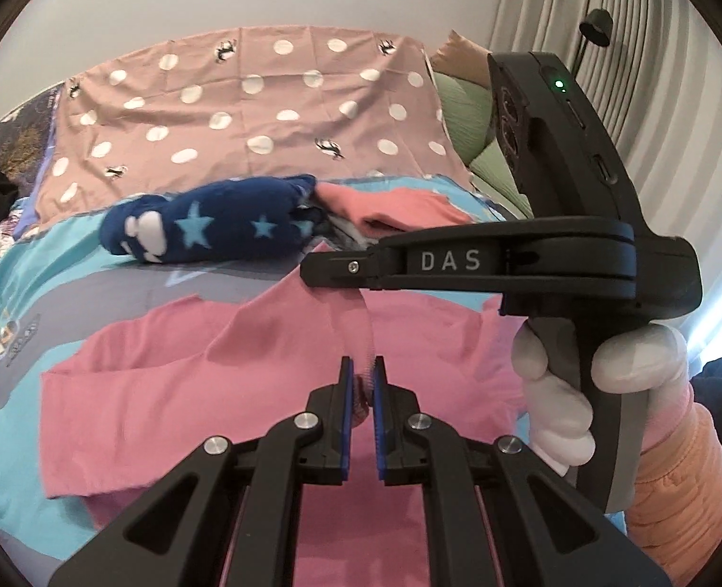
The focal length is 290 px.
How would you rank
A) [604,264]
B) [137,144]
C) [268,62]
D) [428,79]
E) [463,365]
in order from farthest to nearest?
[428,79] → [268,62] → [137,144] → [463,365] → [604,264]

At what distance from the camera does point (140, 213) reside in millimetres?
310

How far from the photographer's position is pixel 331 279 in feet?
0.455

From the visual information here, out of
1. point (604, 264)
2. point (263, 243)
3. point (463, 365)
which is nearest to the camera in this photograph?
point (604, 264)

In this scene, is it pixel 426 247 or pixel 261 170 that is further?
pixel 261 170

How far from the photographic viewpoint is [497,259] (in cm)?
7.1

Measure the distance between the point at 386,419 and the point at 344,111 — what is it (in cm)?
93.7

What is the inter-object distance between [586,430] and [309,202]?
0.430 m

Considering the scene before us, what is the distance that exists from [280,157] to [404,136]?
45.3 cm

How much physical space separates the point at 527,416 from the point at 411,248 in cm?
26.6

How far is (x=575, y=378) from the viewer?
88 mm

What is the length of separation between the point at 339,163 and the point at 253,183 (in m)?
0.479

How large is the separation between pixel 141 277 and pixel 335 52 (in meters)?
0.972

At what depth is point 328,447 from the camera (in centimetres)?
7.0

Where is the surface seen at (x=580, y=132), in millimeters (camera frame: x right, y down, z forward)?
(68, -50, 61)

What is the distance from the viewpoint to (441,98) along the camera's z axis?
954 mm

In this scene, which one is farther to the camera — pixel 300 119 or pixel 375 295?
pixel 300 119

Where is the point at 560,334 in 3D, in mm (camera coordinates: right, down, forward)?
(76, 16, 92)

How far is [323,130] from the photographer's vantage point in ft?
2.493

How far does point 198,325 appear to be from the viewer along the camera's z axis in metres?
0.261

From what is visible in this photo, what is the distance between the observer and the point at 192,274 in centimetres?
31.8

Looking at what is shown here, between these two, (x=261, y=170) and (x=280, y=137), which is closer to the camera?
(x=261, y=170)

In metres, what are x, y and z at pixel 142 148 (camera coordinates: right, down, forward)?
(-0.599, -0.396, 0.560)
